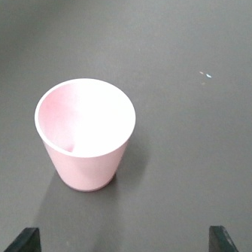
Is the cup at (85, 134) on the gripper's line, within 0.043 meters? no
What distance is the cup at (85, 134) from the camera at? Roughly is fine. roughly 0.29 meters
